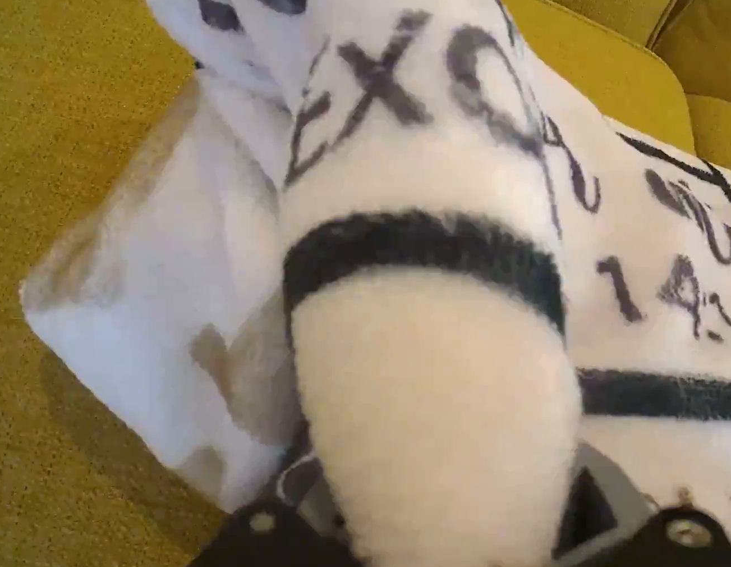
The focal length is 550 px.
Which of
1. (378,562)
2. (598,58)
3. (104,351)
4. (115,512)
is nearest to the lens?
(378,562)

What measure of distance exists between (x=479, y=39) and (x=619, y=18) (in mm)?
444

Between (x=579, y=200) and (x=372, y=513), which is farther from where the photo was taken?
(x=579, y=200)

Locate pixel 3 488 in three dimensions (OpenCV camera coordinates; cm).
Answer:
(-12.4, 6.8, 18.2)

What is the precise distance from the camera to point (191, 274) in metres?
0.135

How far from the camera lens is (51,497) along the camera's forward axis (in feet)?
0.604

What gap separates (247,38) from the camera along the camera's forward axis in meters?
0.125

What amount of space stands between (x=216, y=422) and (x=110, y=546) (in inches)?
3.43

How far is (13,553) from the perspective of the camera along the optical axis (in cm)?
17.5

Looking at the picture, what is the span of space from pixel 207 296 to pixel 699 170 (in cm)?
24.7

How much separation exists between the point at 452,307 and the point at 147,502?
15.4cm

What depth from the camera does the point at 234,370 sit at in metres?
0.131

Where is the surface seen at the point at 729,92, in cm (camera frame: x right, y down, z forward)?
(36.9, -19.8, 48.4)

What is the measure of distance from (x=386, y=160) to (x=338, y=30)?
3.2cm

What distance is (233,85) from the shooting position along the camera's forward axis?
0.447 ft

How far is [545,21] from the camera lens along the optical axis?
0.368 meters

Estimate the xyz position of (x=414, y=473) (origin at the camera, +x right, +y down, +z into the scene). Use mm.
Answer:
(7, 28, 80)

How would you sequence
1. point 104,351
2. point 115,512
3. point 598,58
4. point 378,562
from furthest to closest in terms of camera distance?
point 598,58
point 115,512
point 104,351
point 378,562

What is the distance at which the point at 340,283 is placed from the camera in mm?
90

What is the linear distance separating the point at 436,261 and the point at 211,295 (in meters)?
0.067

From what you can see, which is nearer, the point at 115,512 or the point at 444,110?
the point at 444,110

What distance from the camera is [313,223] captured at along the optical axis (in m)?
0.095

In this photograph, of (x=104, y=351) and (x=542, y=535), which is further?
(x=104, y=351)
